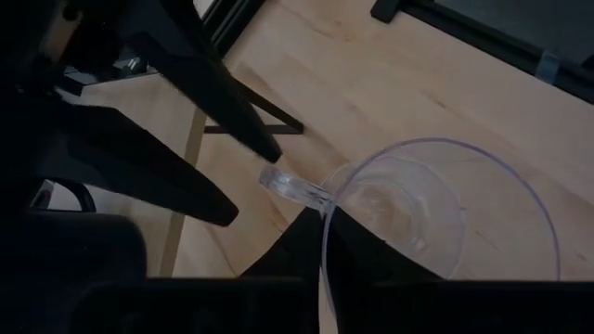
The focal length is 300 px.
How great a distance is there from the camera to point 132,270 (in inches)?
7.76

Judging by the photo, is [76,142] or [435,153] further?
[435,153]

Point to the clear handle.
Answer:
(292, 186)

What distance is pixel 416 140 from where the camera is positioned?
0.877 ft

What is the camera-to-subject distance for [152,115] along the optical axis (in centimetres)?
24.0

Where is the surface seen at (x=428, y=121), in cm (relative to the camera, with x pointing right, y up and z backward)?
(11.7, 4.4, -27.0)

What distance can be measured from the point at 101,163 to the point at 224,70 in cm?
4.7

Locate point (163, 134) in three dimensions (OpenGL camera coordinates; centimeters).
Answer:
(-10.2, 2.6, -22.6)

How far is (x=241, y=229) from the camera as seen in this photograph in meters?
0.355

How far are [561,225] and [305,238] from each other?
22.5 cm

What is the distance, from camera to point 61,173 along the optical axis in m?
0.091

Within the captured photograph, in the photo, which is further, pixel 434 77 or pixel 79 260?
pixel 434 77

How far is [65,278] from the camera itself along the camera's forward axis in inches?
6.62

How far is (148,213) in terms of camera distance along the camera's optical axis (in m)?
0.216

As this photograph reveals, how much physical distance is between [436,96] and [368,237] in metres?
0.236

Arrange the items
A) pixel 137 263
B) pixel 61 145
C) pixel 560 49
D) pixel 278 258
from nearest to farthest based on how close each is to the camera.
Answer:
pixel 278 258 < pixel 61 145 < pixel 137 263 < pixel 560 49

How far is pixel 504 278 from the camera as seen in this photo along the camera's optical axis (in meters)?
0.219

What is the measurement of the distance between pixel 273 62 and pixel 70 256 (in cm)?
30.2

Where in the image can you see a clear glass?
[436,209]
